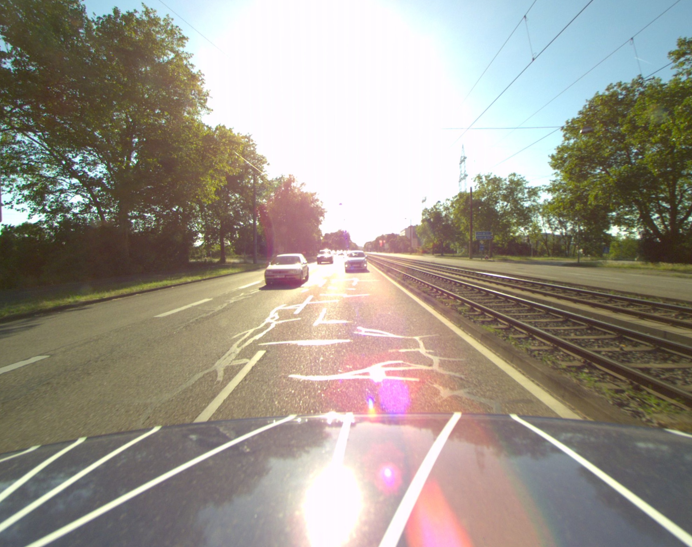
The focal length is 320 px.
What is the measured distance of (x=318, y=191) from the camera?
2945 inches

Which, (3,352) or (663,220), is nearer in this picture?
(3,352)

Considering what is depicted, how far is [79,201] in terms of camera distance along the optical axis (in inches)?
996

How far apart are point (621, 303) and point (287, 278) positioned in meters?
11.8

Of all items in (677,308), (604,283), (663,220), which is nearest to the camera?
(677,308)

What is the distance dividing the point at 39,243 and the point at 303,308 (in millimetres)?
23697

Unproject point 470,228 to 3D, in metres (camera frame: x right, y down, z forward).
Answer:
(19.90, -7.31, 50.50)

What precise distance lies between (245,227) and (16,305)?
90.5ft

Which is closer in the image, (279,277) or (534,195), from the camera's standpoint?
(279,277)

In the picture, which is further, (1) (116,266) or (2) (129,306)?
(1) (116,266)

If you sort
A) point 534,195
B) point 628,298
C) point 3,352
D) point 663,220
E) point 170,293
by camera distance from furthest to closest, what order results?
point 534,195, point 663,220, point 170,293, point 628,298, point 3,352

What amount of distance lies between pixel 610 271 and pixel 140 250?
37.0 meters

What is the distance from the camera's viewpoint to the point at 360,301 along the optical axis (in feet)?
33.4

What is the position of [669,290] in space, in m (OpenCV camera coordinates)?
(12.95, 0.67, 12.71)

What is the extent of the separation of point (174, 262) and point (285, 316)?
85.8ft

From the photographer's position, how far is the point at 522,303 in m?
9.68

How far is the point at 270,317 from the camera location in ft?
27.6

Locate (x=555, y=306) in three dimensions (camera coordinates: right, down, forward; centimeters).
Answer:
(573, 88, 875)

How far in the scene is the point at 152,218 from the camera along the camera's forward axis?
2961cm

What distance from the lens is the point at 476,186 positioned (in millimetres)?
53154

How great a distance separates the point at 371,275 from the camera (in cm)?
2012

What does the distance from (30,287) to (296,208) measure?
48.2 meters

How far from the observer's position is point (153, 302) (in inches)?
452
